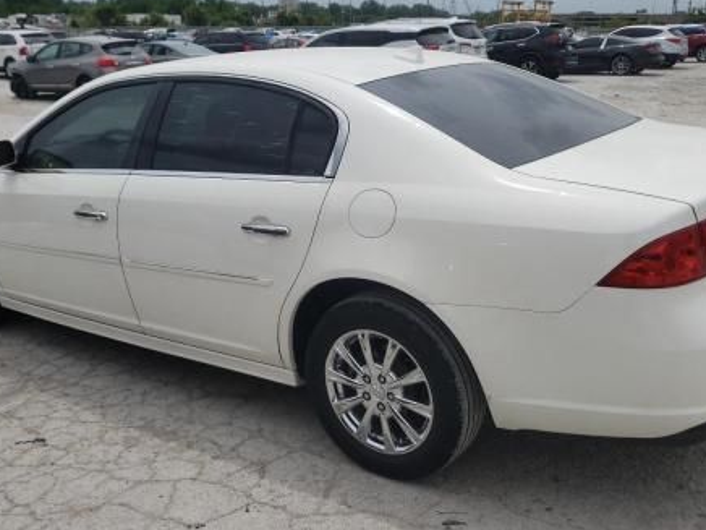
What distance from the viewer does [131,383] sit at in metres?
4.27

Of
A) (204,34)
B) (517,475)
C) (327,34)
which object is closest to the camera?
(517,475)

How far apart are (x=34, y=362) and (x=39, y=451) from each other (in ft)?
3.55

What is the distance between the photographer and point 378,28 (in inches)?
669

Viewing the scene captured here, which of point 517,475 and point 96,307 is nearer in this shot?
point 517,475

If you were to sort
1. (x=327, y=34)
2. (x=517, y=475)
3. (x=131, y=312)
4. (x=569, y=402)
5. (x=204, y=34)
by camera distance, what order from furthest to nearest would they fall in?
(x=204, y=34) > (x=327, y=34) > (x=131, y=312) > (x=517, y=475) > (x=569, y=402)

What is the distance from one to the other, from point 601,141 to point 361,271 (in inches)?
45.1

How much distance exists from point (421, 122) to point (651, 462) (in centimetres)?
163

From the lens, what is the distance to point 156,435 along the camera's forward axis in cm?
371

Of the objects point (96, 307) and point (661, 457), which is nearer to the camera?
point (661, 457)

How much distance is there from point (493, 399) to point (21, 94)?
20.6 metres

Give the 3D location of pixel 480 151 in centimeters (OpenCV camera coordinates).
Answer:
(46, -41, 302)

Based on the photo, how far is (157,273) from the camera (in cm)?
374

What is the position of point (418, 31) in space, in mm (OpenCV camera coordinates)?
(1412, -5023, 18172)

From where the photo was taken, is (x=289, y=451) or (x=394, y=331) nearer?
(x=394, y=331)

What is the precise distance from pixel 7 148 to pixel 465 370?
2800 millimetres

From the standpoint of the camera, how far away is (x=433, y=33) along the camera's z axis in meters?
18.6

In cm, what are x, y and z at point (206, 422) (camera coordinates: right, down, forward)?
(-67, 71, 382)

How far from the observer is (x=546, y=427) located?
2.85 meters

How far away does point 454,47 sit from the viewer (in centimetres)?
1909

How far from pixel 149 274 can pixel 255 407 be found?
0.80 meters

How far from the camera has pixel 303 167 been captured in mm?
3310

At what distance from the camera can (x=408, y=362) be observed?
10.1 feet
